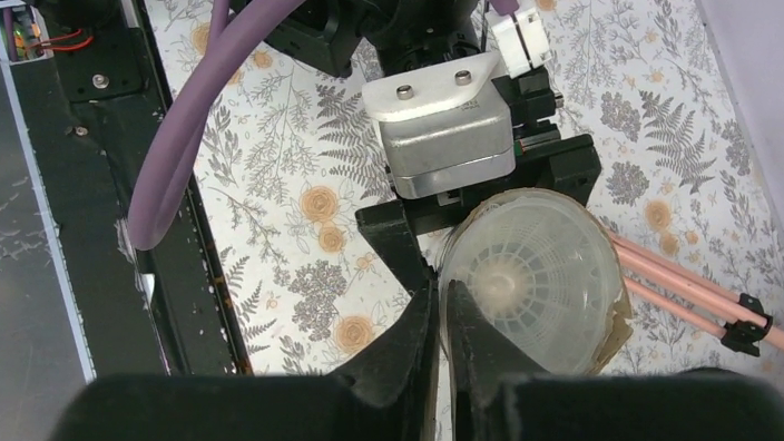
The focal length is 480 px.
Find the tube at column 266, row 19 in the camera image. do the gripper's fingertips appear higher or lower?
lower
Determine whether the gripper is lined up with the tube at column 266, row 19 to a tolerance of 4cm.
no
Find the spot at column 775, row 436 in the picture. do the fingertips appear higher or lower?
higher
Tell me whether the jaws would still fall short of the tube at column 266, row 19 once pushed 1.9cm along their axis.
yes
